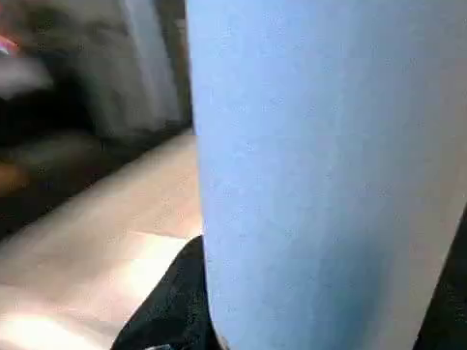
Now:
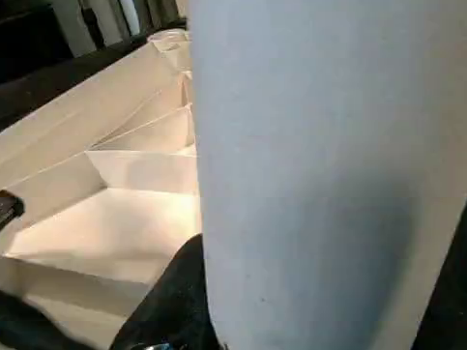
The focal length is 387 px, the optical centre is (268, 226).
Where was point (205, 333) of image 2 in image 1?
on the gripper
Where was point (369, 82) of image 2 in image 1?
out of view
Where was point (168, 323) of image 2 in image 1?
on the gripper
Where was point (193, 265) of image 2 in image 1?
on the gripper
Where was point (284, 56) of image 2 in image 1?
out of view
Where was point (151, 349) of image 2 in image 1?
on the gripper
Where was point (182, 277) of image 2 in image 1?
on the gripper
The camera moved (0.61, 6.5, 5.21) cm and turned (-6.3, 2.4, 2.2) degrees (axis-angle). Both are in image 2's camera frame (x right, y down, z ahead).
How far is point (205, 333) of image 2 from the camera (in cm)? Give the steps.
Match in image 1: it moves with the camera, so can't triangulate
Depth: about 6.9 cm
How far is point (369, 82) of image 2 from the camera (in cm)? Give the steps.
Match in image 1: out of view, so can't triangulate
Depth: about 4.1 cm
